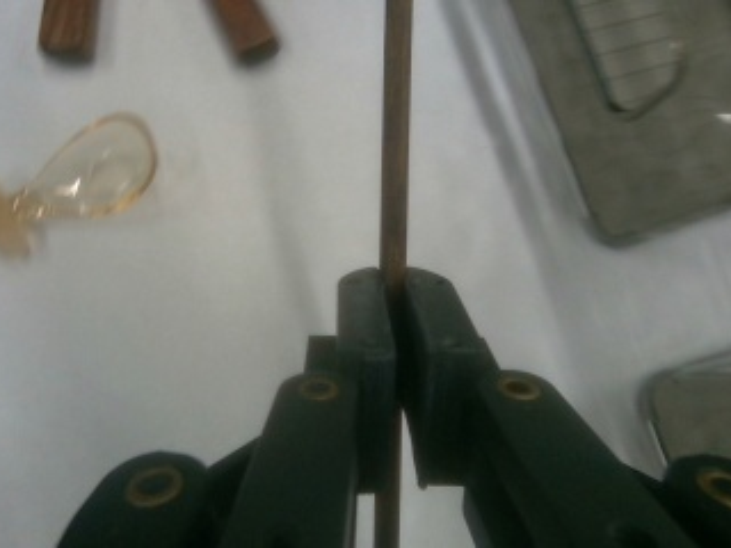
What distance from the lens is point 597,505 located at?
49 mm

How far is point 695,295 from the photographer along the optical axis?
0.179 m

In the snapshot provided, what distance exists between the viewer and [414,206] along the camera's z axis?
17.2 centimetres

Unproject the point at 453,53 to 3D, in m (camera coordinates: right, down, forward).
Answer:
(0.032, -0.081, 0.183)

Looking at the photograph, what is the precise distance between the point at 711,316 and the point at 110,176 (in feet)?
0.695

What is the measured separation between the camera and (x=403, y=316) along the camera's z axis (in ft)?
0.289

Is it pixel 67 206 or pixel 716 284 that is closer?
pixel 67 206

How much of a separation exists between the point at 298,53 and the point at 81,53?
0.073m

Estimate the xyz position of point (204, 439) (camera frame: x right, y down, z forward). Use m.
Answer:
(-0.050, 0.051, 0.151)

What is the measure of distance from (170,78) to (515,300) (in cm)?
14.1

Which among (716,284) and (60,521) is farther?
(716,284)

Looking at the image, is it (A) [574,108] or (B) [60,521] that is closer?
(B) [60,521]

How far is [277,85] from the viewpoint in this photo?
0.173 meters

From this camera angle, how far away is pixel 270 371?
0.157 m

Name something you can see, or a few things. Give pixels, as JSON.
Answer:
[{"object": "thin brown wooden chopstick", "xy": [394, 138]}]

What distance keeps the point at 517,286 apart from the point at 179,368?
0.114 m

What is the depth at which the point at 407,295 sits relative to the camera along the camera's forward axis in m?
0.087

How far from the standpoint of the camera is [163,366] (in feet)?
0.502
